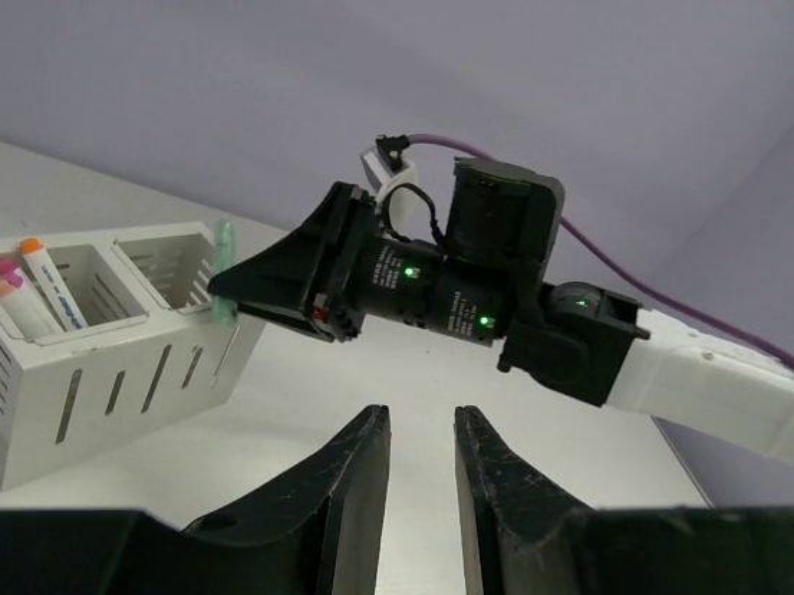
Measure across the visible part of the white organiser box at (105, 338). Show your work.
True size ≈ 16.0 cm
Endpoints: (65, 234), (142, 434)
Size in the image = √((142 - 65)² + (434 - 234)²) = 214 px
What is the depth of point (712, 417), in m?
0.352
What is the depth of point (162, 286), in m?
0.477
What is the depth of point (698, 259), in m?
1.021
